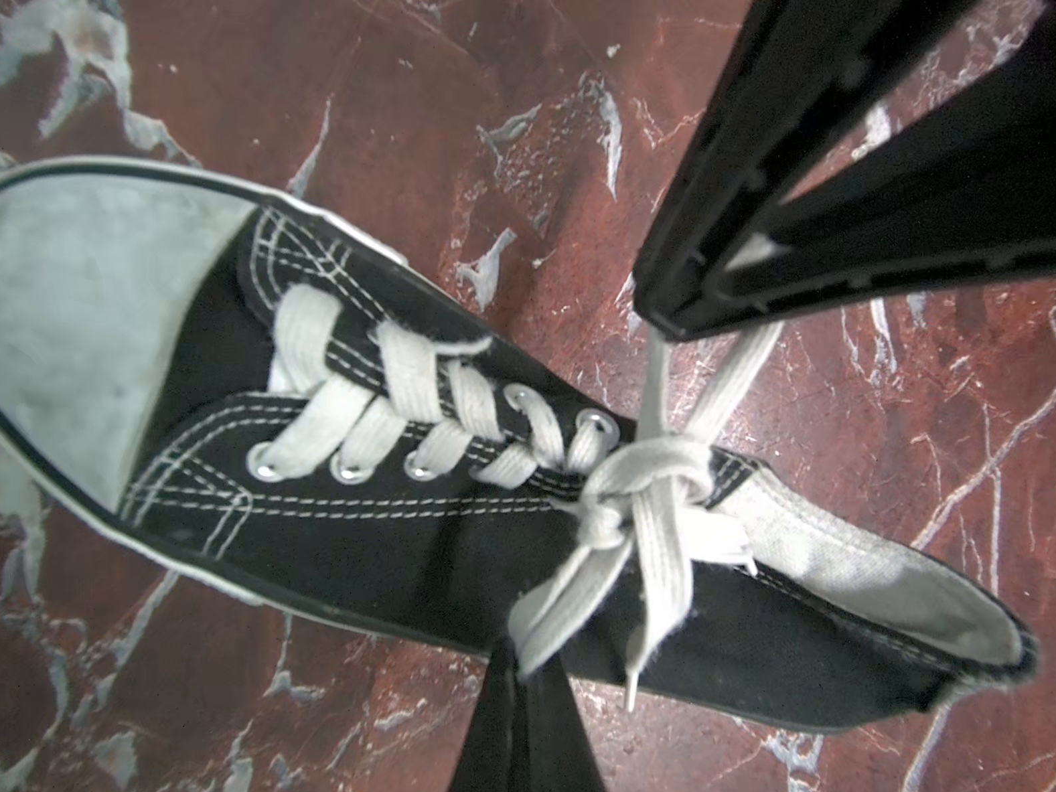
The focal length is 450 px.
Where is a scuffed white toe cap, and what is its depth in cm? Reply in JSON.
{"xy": [79, 260], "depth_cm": 8.9}
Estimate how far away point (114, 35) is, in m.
0.129
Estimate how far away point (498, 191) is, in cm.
14.6
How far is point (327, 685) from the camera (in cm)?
13.2
